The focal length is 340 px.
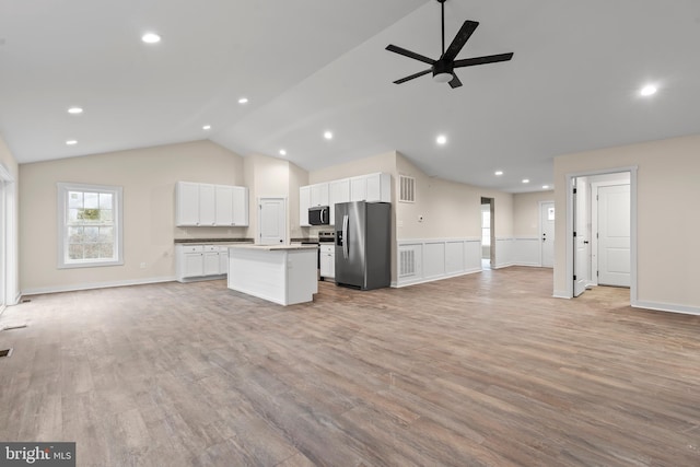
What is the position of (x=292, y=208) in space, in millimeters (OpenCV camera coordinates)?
(-1555, -681, 9094)

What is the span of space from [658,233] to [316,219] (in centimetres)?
613

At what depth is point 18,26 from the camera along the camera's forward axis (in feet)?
7.39

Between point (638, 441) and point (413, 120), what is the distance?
4792mm

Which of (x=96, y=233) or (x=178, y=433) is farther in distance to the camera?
(x=96, y=233)

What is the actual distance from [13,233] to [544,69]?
803 cm

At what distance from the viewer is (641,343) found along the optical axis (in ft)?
11.0

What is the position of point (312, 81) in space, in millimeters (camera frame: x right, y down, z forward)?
(-557, -2243, 4953)

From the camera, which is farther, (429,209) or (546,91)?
(429,209)

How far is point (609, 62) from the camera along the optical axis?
139 inches

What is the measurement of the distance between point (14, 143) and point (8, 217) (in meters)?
1.24

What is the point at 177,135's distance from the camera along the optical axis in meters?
6.93

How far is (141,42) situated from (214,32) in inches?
24.6

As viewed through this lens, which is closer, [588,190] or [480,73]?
[480,73]

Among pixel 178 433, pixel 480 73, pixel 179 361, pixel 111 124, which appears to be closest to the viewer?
pixel 178 433

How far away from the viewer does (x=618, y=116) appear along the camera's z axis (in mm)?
4379

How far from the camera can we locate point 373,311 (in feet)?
15.6

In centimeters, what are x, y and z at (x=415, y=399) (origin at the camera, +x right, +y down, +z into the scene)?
(44, 112, 226)

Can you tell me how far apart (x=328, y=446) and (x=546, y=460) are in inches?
42.6

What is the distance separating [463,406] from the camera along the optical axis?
2.17 metres

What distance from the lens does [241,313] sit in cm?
468

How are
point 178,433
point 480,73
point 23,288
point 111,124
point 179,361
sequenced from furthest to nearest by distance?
1. point 23,288
2. point 111,124
3. point 480,73
4. point 179,361
5. point 178,433

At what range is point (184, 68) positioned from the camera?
12.2 feet
